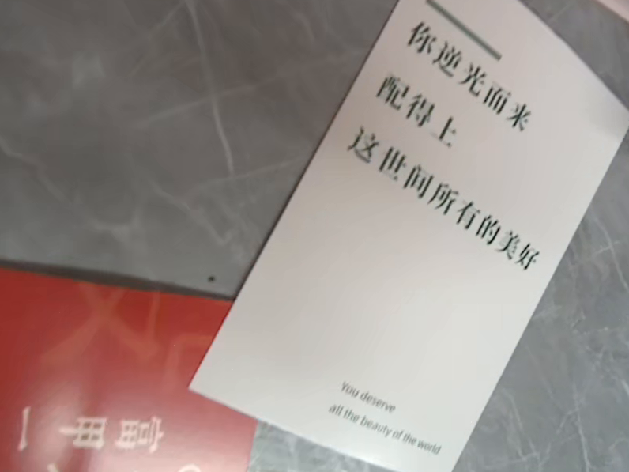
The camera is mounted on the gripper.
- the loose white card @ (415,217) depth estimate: 16.3 cm
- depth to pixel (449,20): 15.6 cm
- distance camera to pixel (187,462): 16.3 cm
